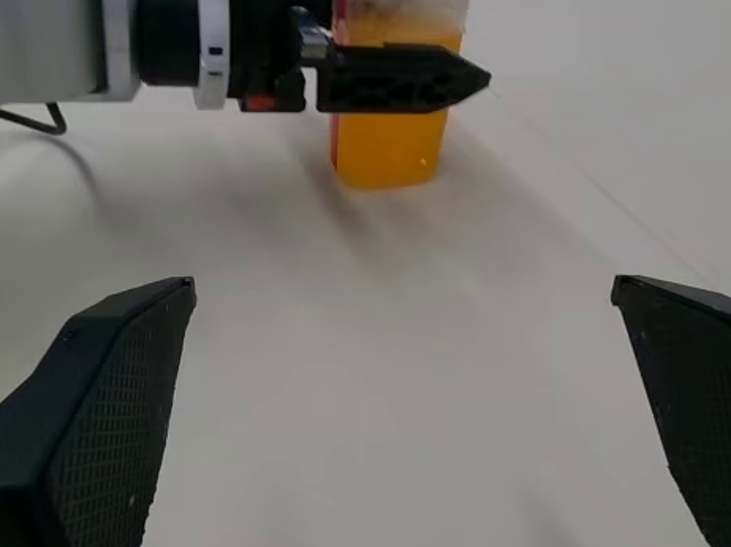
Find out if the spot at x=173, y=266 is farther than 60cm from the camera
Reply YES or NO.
NO
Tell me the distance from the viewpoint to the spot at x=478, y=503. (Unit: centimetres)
~22.4cm
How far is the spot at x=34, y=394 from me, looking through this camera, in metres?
~0.064m
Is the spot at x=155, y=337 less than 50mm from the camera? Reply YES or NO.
NO
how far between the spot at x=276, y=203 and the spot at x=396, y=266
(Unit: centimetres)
~7.7cm
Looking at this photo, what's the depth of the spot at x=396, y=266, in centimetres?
~30.5cm
